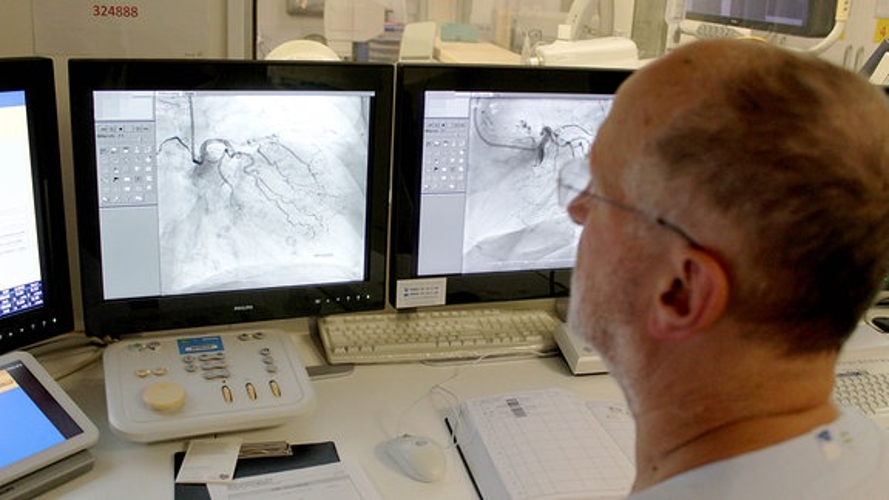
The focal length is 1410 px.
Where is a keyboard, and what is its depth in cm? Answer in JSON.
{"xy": [436, 334], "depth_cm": 209.6}
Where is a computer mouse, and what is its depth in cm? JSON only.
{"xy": [417, 457], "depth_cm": 176.1}
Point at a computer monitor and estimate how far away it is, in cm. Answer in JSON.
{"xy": [230, 190], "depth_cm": 186.7}
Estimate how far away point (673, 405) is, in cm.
142.4
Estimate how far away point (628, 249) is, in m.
1.418
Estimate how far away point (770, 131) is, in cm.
131.6
